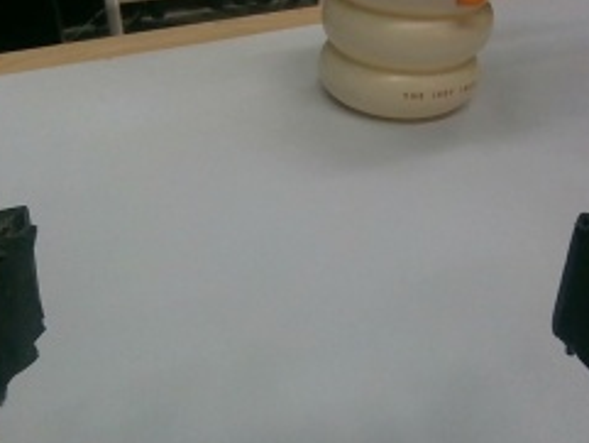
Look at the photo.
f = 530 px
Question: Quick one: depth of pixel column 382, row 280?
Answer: 23.3 cm

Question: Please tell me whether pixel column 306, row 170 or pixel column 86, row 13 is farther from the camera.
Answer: pixel column 86, row 13

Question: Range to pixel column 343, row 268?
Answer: 23.8 cm

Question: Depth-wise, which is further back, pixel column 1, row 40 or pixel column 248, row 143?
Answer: pixel column 1, row 40

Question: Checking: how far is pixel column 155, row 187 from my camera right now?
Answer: 27.6 cm

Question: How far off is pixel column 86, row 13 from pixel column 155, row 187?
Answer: 161.7 cm

